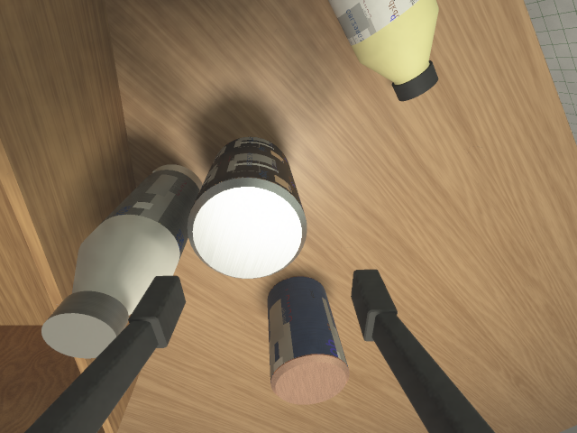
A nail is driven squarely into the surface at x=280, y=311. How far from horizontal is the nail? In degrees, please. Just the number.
0

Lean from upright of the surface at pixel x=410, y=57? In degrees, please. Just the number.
58

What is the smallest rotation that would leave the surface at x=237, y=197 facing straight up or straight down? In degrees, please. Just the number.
0

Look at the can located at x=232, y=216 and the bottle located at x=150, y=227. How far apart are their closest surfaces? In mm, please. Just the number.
11

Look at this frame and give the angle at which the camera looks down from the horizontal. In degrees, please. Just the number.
61

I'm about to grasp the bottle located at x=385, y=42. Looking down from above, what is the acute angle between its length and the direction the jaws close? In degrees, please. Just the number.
56

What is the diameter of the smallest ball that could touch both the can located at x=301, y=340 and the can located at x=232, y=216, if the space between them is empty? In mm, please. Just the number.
96

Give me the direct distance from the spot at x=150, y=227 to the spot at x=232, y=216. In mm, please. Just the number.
50

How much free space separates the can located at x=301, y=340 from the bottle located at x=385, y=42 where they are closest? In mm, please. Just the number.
206

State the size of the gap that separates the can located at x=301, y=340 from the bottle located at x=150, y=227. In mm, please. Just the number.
128

